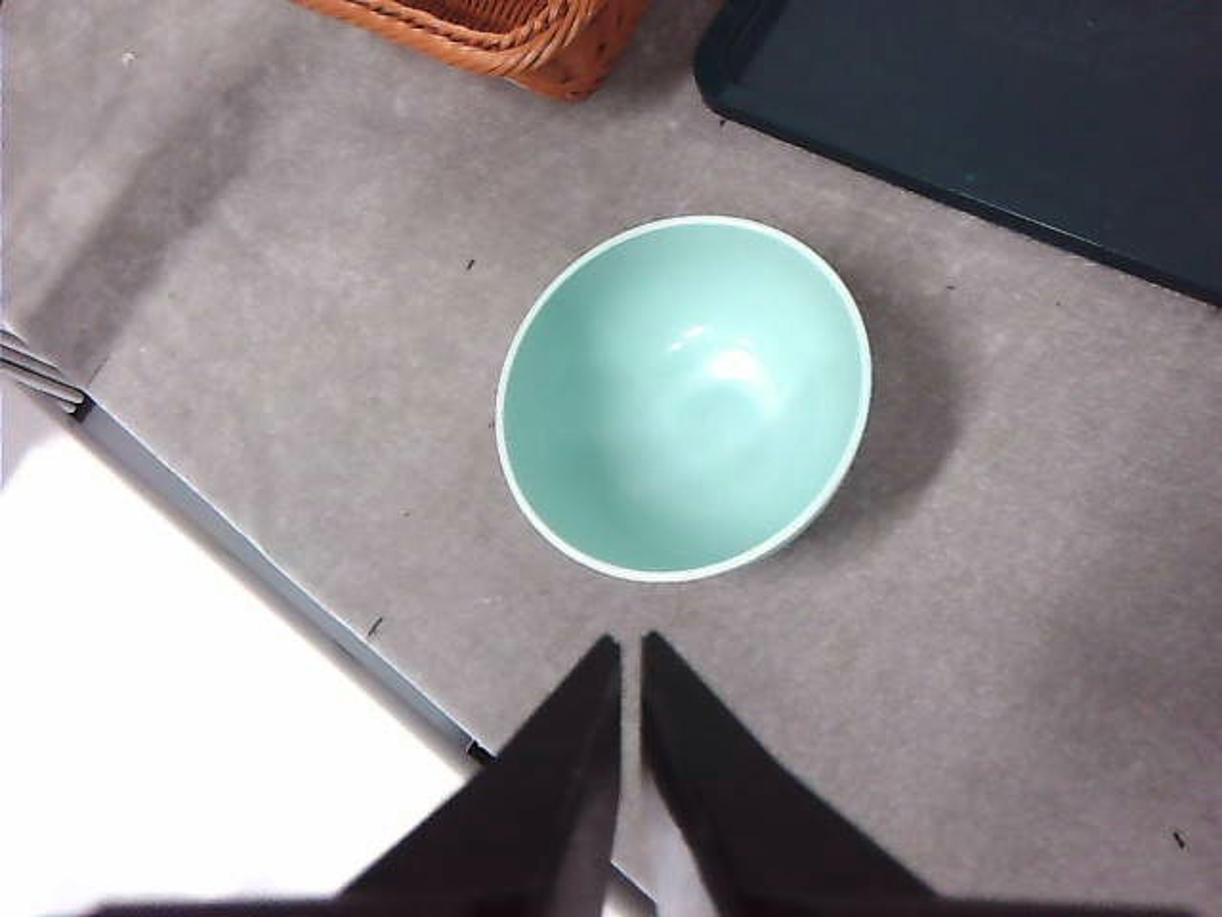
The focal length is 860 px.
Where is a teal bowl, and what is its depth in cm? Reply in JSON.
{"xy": [684, 390], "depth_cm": 32.1}
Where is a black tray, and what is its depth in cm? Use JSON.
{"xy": [1062, 119], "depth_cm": 30.3}
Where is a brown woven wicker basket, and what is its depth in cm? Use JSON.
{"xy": [554, 46], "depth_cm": 32.2}
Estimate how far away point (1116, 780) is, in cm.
24.6
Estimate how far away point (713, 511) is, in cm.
30.3
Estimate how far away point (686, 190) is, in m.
0.35
